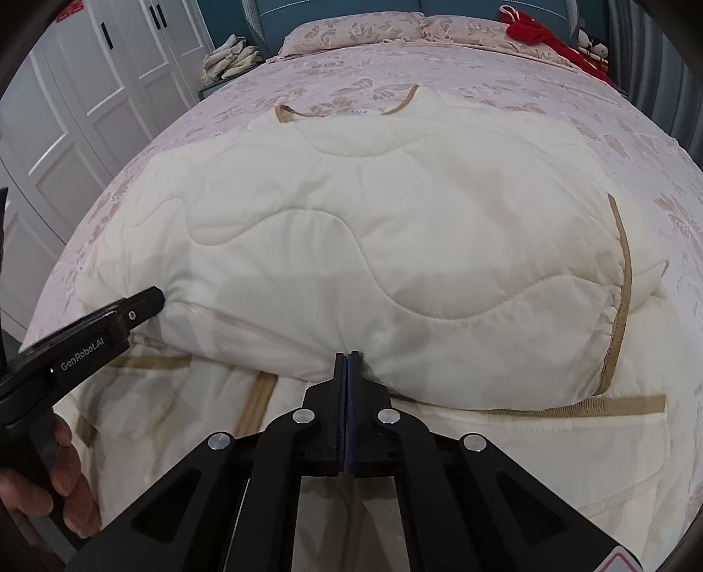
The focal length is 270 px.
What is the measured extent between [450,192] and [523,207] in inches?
1.31

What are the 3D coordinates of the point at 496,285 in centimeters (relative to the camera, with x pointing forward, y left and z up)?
(9.2, -5.4, 0.4)

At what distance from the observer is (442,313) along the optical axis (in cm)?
9.8

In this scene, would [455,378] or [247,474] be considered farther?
[455,378]

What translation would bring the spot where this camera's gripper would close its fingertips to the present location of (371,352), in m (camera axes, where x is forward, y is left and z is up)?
(-0.021, -0.006, 0.014)

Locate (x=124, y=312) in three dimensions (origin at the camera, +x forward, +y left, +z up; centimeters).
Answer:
(11.6, 13.1, -0.9)

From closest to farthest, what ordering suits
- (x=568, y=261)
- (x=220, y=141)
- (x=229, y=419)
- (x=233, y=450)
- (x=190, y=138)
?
(x=233, y=450), (x=568, y=261), (x=229, y=419), (x=220, y=141), (x=190, y=138)

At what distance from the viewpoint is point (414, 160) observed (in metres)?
0.118

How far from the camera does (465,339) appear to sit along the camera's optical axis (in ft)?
0.314

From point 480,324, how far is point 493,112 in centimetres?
23.8

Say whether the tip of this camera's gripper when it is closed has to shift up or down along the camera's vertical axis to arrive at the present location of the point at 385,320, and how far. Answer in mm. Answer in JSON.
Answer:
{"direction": "up", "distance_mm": 27}

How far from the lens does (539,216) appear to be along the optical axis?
91 mm

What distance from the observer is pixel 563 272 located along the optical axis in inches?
3.31

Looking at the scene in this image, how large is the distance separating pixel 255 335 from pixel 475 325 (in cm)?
9.7

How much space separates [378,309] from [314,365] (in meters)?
0.039

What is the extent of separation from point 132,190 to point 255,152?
184 millimetres

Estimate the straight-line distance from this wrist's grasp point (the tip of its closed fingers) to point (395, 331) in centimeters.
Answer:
3.7

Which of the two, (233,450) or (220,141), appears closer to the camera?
(233,450)

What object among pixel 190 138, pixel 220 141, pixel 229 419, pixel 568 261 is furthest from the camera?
pixel 190 138

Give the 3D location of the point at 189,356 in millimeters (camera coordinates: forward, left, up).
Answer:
(130, 91, -33)

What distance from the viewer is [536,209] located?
0.092 meters

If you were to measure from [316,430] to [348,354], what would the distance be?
4.1 centimetres

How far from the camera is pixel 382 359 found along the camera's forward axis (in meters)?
0.107

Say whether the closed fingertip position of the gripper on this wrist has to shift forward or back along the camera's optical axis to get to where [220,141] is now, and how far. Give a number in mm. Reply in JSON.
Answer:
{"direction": "forward", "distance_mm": 49}

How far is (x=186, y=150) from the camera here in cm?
19.5

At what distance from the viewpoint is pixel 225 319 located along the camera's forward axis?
0.127 meters

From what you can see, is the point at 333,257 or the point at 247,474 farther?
the point at 333,257
